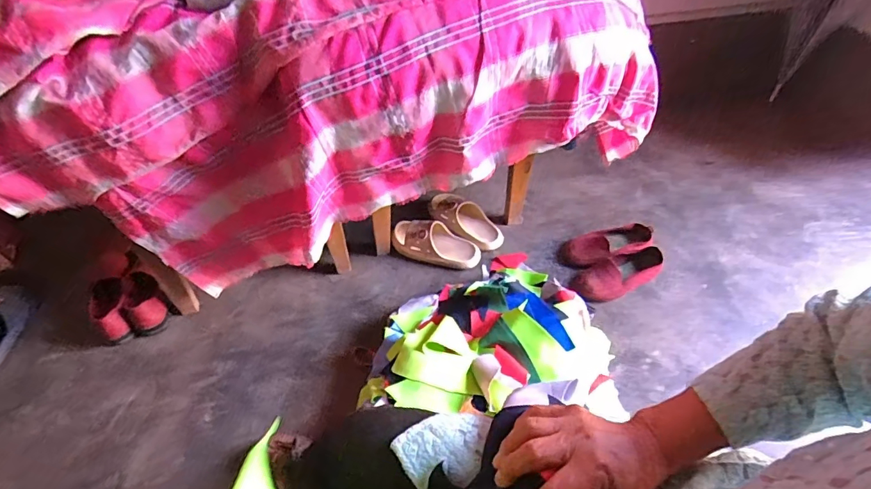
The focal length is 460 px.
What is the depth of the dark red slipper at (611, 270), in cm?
107.8
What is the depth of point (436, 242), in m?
1.098
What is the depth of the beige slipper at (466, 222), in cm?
117.7
